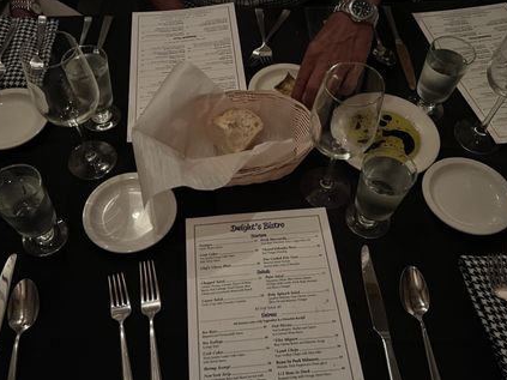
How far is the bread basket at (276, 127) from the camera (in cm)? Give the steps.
Edges: (264, 90), (264, 182)
Real span across the view ≈ 18.7 cm
Span in pixels = 182 - 90 = 92 px
Focal length ≈ 420 px
Depth = focal length * real span / span in pixels = 420 * 18.7 / 92 = 85.4 cm
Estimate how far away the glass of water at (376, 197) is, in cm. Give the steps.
Edges: (396, 158), (358, 235)
Real span across the view ≈ 15.8 cm
Span in pixels = sqrt((396 - 358)^2 + (235 - 158)^2) = 86 px
Depth = focal length * real span / span in pixels = 420 * 15.8 / 86 = 77.2 cm
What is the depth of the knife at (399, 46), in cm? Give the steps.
Edges: (386, 5), (415, 89)
Real span across the view ≈ 22.4 cm
Span in pixels = sqrt((415 - 386)^2 + (89 - 5)^2) = 89 px
Depth = focal length * real span / span in pixels = 420 * 22.4 / 89 = 105.7 cm
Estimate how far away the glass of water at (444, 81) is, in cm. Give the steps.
Edges: (463, 38), (421, 107)
Real span across the view ≈ 17.8 cm
Span in pixels = sqrt((463 - 421)^2 + (107 - 38)^2) = 81 px
Depth = focal length * real span / span in pixels = 420 * 17.8 / 81 = 92.3 cm
